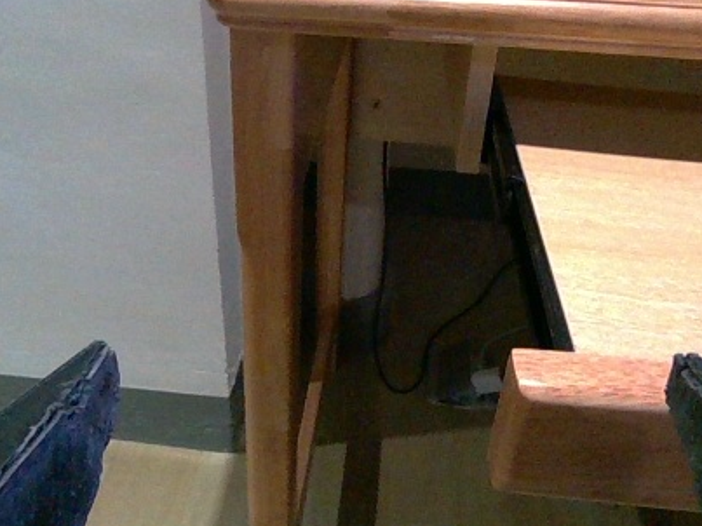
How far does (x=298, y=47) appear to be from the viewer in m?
0.382

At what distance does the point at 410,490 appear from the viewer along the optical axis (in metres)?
0.954

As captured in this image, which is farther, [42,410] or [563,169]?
[563,169]

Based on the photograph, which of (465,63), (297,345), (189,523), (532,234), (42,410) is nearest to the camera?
(42,410)

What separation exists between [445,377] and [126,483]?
501 millimetres

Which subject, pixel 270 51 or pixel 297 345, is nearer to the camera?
pixel 270 51

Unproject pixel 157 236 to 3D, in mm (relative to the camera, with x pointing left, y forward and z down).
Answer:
(222, 792, -31)

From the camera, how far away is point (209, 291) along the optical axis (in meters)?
0.832

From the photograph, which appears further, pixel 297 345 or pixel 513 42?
pixel 297 345

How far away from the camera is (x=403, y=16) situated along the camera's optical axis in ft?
1.130

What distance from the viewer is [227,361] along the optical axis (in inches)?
35.47

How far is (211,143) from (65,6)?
19.3cm

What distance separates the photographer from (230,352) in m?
0.904

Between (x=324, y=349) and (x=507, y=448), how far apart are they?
2.718 feet

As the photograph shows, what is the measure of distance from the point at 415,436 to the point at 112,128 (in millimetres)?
610

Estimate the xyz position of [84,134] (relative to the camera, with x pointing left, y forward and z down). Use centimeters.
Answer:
(28.4, 72.4, -13.6)

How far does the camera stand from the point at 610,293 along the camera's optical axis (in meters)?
0.280

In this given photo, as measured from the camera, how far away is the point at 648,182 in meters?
0.361

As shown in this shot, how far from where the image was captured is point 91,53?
672 mm

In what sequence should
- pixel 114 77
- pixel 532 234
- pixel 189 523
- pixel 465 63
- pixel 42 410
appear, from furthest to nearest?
pixel 189 523, pixel 114 77, pixel 465 63, pixel 532 234, pixel 42 410

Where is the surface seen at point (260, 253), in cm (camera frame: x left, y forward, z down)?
(5.9, 45.0, -0.6)

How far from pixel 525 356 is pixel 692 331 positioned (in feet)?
0.278
